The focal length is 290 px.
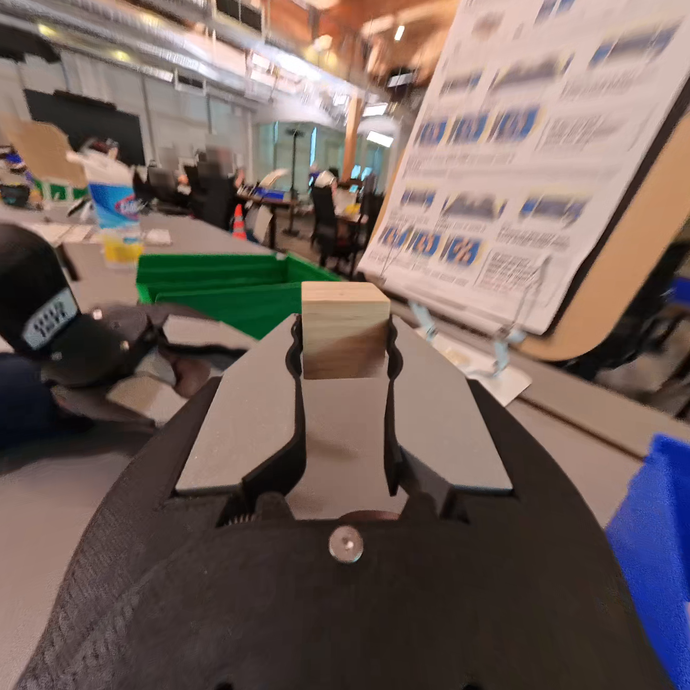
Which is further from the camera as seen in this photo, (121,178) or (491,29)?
(121,178)

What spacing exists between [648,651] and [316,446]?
279 mm

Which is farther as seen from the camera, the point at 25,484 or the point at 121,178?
the point at 121,178

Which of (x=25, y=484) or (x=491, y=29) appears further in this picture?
(x=491, y=29)

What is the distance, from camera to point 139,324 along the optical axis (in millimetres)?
226

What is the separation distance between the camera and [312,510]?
0.24 metres

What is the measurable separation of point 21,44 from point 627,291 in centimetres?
185.3

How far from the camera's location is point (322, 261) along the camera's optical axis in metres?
3.80

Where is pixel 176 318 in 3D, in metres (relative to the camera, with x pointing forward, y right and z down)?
(0.238, -0.139, -0.022)

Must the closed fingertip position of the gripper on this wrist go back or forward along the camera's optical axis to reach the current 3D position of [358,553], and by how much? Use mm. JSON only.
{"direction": "back", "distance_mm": 103}

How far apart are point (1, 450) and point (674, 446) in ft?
1.82

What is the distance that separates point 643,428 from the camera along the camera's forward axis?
1.350ft

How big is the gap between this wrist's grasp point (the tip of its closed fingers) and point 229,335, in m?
0.12

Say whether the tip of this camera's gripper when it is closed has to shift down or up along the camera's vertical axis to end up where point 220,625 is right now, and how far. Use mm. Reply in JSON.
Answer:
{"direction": "down", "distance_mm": 54}

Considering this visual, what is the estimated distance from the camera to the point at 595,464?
0.34 meters

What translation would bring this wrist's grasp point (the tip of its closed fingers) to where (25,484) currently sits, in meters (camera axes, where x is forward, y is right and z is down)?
(0.078, -0.254, 0.125)

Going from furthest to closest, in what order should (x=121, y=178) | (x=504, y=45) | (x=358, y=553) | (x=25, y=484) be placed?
1. (x=121, y=178)
2. (x=504, y=45)
3. (x=25, y=484)
4. (x=358, y=553)

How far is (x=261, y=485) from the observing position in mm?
65

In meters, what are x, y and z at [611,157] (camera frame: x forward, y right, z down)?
(0.276, 0.255, -0.179)

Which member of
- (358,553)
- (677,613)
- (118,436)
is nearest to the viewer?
(358,553)

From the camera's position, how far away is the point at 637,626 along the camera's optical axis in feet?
0.15

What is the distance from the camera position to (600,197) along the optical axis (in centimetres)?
28.1

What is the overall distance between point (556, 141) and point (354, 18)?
224.29 inches

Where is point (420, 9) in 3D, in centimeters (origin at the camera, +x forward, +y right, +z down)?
(359.5, 93.9, -417.0)

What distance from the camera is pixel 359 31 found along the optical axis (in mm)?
4179

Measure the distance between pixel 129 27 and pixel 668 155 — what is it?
7.11 metres

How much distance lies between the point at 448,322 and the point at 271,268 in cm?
89.9
